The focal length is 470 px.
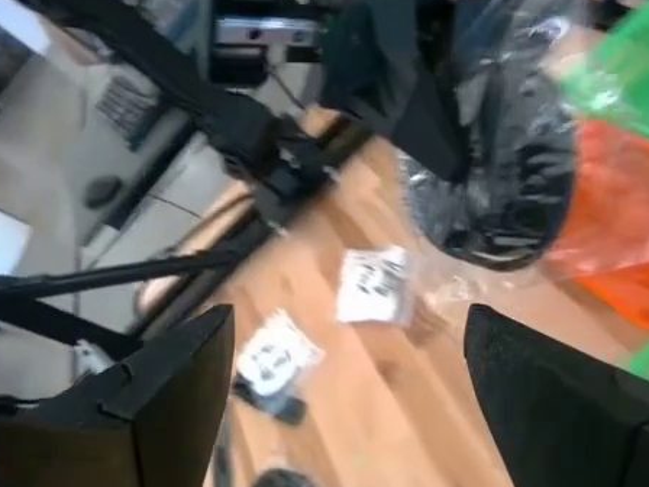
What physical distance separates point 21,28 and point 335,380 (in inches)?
222.59

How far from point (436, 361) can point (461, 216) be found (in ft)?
0.920

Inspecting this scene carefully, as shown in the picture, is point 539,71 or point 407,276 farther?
point 407,276

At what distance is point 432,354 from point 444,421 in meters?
0.061

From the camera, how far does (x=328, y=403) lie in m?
0.485

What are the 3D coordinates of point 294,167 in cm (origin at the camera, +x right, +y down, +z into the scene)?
(-4.2, -10.5, 65.2)

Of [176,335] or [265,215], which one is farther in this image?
[265,215]

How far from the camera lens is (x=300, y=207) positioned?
65.8 centimetres

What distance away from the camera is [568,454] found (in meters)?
0.072

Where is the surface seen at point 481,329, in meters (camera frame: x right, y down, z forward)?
(0.032, 0.018, 0.099)

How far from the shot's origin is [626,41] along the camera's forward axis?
42.4 centimetres

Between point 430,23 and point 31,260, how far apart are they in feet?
12.599

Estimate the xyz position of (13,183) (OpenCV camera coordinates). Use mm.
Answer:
(-2936, -567, 4294)

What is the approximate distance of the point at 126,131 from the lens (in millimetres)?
1014

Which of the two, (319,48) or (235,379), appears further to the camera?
(235,379)

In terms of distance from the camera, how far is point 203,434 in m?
0.085

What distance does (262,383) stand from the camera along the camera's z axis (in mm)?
524

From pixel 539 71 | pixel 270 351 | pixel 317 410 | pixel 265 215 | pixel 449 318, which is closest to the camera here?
pixel 539 71

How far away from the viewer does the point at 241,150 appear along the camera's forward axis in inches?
22.68

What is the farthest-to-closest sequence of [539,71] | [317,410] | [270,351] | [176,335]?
[270,351] > [317,410] > [539,71] > [176,335]

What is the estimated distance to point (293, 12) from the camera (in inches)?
7.98

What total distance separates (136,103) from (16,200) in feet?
12.408

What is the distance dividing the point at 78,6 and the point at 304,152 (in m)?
0.319
